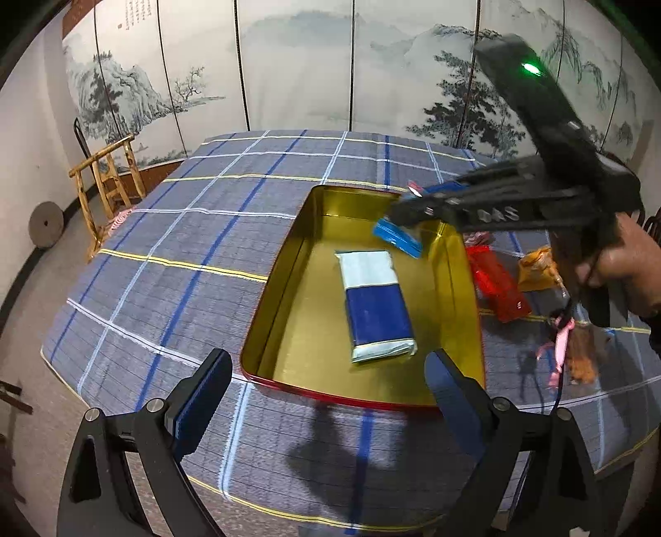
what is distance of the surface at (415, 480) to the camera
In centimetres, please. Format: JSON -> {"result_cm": 14.3}
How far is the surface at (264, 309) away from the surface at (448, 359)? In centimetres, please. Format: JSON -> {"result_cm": 14.5}
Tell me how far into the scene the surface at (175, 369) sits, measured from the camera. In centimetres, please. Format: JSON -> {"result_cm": 19.9}
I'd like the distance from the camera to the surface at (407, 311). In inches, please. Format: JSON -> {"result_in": 8.8}
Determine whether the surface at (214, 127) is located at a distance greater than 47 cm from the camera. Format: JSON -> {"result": true}
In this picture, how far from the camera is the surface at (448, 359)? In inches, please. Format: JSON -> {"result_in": 3.8}
